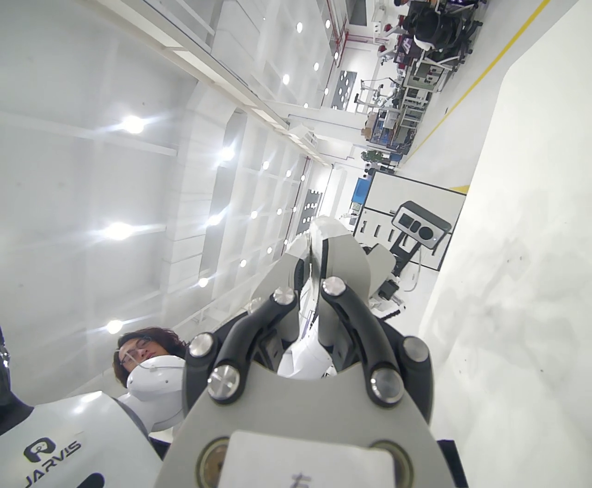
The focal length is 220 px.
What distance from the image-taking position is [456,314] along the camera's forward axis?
376mm

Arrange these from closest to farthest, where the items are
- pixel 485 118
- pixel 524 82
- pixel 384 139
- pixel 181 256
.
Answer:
pixel 524 82
pixel 485 118
pixel 181 256
pixel 384 139

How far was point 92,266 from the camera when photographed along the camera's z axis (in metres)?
2.673

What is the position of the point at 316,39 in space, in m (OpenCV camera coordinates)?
(0.414, -4.712, 5.145)

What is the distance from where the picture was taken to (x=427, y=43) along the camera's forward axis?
3.129 metres

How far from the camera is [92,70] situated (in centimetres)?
201.9

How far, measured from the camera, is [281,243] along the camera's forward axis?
22.295 feet

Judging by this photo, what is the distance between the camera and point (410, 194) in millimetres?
2075

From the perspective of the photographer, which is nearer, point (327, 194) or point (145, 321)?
point (145, 321)

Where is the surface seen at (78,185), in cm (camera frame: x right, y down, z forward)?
(-248.6, -52.8, 227.5)

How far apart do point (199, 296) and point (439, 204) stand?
4.707 metres

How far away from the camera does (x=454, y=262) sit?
0.438 m

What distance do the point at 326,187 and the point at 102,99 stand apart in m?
4.990

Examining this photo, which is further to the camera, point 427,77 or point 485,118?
point 427,77

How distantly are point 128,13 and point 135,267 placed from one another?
3.145 m

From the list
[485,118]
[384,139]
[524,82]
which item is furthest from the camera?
[384,139]

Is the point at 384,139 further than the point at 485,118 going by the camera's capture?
Yes

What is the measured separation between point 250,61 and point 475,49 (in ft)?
11.632

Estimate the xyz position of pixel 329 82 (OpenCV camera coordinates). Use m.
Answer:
(0.862, -4.210, 6.061)

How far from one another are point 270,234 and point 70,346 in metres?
4.757

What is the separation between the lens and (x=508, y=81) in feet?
1.299

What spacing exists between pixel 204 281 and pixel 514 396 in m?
5.070

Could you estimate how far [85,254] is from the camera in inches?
100.19
